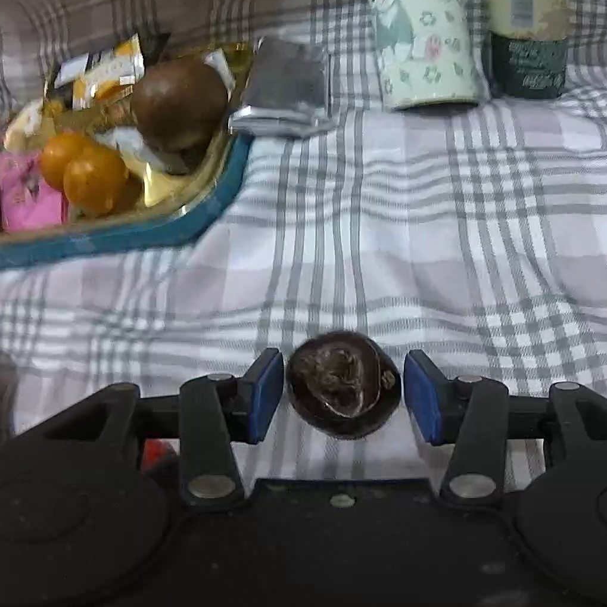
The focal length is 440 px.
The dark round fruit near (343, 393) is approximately 1.5 inches in width.
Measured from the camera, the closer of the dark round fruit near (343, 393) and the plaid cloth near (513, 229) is the dark round fruit.
